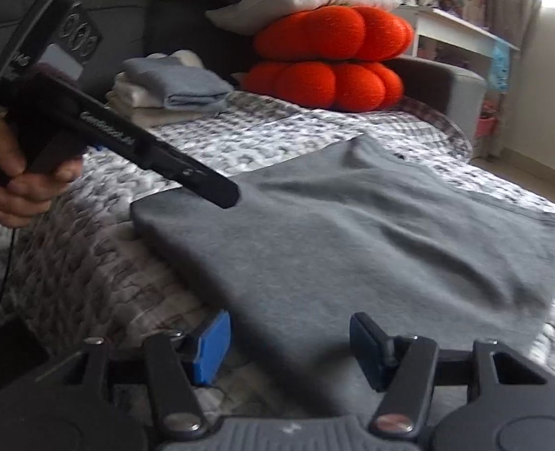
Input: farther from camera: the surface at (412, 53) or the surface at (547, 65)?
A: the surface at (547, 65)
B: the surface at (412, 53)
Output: A
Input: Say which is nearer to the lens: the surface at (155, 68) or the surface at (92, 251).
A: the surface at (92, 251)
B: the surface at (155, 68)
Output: A
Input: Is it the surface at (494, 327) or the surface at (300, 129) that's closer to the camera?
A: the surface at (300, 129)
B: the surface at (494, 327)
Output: B
